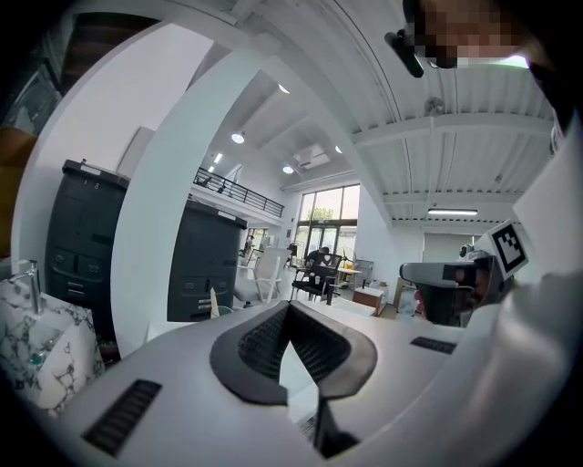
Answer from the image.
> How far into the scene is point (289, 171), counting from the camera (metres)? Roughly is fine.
6.2 m.
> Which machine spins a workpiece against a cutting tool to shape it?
A lathe
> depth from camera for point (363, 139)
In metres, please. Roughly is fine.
1.4 m.
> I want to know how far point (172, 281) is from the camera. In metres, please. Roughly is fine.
0.6 m.
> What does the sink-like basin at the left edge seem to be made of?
Marble or marble-patterned stone
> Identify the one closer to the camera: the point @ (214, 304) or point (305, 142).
The point @ (214, 304).
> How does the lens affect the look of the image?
The fisheye lens bends straight lines and leaves the corners dark.
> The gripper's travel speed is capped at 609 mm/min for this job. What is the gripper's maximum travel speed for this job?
609 mm/min
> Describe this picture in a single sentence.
A wide fisheye view shows a bright, high-ceilinged workspace with dark storage cabinets, chairs, a balcony railing and tall windows, with part of a grey device in the foreground.
